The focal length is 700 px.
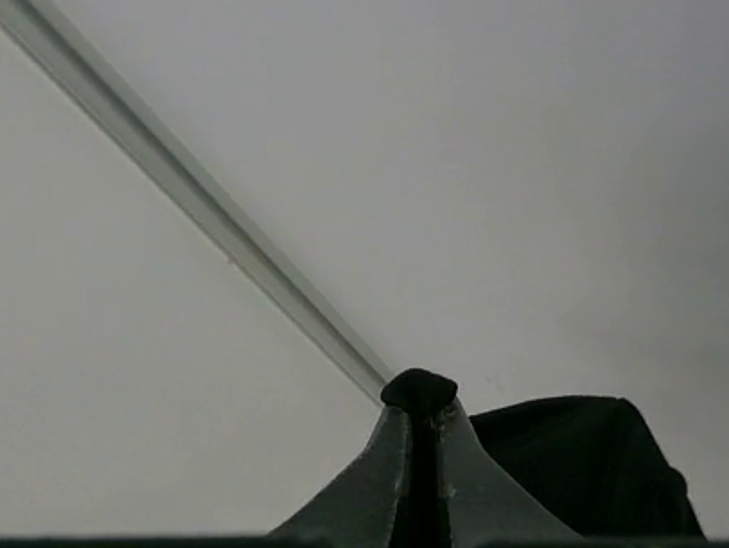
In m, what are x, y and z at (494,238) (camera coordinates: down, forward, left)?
(-0.018, 0.350, -0.066)

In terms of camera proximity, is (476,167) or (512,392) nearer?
(476,167)

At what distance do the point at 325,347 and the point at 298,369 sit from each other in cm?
3.2

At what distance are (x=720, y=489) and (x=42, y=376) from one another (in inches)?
18.23

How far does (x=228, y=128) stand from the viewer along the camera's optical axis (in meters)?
0.45

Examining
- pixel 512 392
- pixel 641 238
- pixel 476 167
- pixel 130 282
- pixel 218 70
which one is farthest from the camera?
pixel 130 282

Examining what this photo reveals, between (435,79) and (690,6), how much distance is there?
4.52 inches

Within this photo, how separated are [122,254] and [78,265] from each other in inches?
1.25

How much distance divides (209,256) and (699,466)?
1.290 ft

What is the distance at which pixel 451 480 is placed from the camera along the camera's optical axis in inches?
3.70

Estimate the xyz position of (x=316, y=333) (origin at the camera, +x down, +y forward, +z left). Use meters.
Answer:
(0.054, 0.639, 0.042)

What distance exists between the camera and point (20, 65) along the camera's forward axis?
0.47 metres

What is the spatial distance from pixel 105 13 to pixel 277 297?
0.865 ft

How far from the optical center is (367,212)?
1.390ft

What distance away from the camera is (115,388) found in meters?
0.56

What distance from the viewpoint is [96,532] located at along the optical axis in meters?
0.57

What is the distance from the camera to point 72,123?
496 mm

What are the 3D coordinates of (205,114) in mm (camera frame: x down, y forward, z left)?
(-99, 453, 98)

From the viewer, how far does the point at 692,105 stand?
0.22 meters

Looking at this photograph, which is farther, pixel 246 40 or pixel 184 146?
pixel 184 146

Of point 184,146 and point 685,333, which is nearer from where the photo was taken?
point 685,333

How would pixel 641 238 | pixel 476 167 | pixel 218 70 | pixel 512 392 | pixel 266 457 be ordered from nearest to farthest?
pixel 641 238 < pixel 476 167 < pixel 218 70 < pixel 512 392 < pixel 266 457

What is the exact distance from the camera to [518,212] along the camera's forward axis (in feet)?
1.05
